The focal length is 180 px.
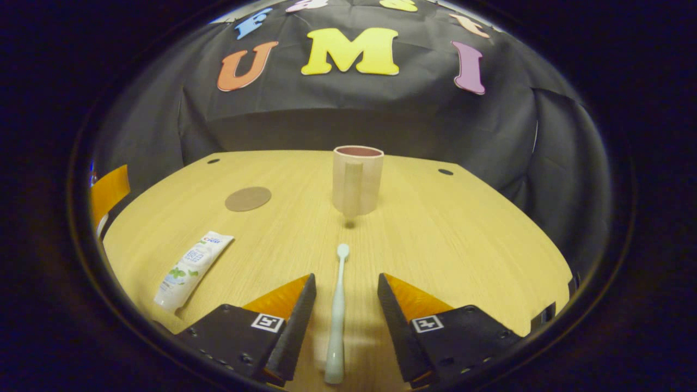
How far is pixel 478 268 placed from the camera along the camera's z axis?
15.7 cm

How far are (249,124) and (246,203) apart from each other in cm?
48.3

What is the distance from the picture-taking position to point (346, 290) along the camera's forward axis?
143mm

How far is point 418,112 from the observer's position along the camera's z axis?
507mm

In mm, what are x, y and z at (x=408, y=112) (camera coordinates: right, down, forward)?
(206, -350, 513)

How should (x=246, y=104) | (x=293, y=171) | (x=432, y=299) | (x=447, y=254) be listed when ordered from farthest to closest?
(x=246, y=104), (x=293, y=171), (x=447, y=254), (x=432, y=299)

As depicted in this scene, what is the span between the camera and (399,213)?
0.269 metres

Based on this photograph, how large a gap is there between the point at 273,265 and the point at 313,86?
633mm

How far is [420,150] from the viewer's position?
1.952 ft

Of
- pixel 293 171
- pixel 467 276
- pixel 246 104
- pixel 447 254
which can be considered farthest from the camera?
pixel 246 104

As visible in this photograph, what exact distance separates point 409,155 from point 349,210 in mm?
501

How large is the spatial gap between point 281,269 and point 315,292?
4.8cm

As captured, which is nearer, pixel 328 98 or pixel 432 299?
pixel 432 299

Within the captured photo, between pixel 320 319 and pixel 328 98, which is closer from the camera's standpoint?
pixel 320 319

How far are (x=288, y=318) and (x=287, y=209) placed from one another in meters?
0.205

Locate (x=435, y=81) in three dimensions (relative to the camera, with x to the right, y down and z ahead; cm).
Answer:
(30.3, -47.5, 41.8)

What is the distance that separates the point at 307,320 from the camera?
3.61 inches

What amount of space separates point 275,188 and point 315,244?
188 millimetres

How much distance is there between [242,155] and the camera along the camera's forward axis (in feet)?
1.816

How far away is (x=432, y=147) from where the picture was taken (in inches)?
22.88

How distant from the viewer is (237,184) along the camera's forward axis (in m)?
0.329

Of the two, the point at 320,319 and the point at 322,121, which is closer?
the point at 320,319

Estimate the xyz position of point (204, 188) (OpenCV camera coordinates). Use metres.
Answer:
(-0.343, -0.032, 0.303)
